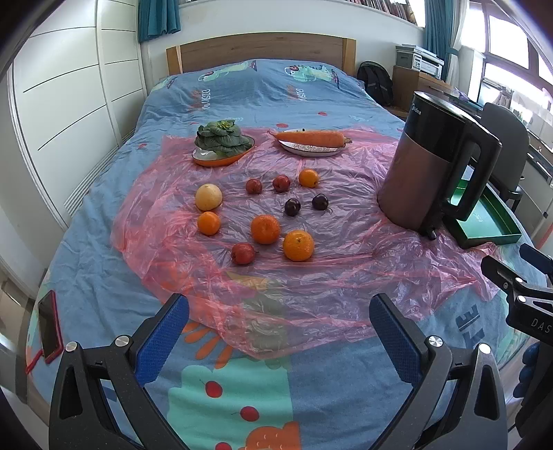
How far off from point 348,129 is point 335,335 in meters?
0.622

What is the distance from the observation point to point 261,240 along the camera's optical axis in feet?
1.037

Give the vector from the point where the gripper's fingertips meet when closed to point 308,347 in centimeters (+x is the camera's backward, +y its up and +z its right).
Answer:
(-8.4, -9.3, 3.6)

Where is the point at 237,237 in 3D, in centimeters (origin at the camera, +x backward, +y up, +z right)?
(-32.6, -0.6, -6.2)

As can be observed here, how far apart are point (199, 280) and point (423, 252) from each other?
0.349 m

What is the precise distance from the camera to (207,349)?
215mm

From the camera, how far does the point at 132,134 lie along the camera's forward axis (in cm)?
117.6

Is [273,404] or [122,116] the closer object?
[273,404]

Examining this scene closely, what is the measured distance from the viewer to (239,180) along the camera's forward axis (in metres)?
0.429

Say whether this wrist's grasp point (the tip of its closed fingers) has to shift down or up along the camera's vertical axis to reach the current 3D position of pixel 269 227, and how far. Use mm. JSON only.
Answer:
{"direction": "up", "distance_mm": 44}

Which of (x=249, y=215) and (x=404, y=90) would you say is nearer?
(x=249, y=215)

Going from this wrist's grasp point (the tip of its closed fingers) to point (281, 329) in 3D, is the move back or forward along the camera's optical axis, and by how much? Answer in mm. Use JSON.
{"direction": "forward", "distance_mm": 100}

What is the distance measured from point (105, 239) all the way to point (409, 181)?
0.589 metres

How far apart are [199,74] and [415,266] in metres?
1.473

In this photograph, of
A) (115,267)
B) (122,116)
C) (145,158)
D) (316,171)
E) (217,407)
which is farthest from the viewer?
(122,116)

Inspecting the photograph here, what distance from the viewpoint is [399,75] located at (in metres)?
1.310

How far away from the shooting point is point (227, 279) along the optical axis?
10.95 inches

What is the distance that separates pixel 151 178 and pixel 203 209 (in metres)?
0.213

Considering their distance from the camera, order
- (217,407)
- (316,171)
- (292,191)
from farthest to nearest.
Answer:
(316,171), (292,191), (217,407)

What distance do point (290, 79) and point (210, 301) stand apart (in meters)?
1.267

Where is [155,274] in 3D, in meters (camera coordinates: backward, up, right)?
(-0.269, -0.059, -0.178)

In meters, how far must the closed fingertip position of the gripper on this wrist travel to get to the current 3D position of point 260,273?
0.156

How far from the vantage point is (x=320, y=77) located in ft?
3.511

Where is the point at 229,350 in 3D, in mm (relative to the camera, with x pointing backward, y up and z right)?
(-215, -135, -55)

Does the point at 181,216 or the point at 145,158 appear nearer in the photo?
the point at 181,216

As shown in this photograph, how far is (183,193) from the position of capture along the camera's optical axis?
39.5 centimetres

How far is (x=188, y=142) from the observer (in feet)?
1.820
